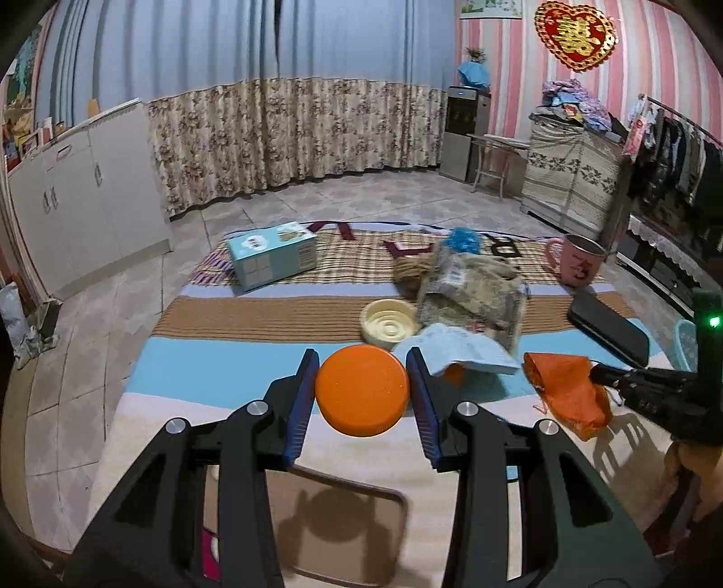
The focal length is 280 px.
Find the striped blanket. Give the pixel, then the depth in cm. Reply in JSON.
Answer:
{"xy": [217, 375], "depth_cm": 23.0}

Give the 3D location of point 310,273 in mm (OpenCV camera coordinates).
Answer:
(-68, -18, 369)

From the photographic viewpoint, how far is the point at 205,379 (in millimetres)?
224

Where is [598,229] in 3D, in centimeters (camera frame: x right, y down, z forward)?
(179.6, -44.2, 151.0)

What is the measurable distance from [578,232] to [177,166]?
3077 millimetres

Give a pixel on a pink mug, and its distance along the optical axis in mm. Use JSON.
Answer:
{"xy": [576, 264], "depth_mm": 335}

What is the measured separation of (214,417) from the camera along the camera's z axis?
19.3 centimetres

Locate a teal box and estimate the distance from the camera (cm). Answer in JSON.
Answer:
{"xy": [271, 260], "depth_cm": 33.5}

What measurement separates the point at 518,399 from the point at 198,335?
33.3 cm

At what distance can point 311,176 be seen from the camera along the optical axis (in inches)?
93.24

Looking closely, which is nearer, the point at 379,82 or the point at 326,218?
the point at 326,218

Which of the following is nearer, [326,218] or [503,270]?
[503,270]

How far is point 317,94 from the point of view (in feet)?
6.269

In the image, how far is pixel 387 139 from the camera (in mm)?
2509

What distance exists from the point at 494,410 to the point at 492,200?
2.446 meters

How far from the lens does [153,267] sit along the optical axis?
1248 mm

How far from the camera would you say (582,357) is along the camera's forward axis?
21.3cm

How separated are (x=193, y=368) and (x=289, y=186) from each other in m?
2.300

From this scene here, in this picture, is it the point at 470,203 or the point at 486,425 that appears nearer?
the point at 486,425

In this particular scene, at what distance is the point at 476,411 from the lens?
7.0 cm

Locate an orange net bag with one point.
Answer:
(567, 393)

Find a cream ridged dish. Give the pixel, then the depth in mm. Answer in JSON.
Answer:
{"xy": [389, 323], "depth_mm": 289}

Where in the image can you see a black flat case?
(608, 328)
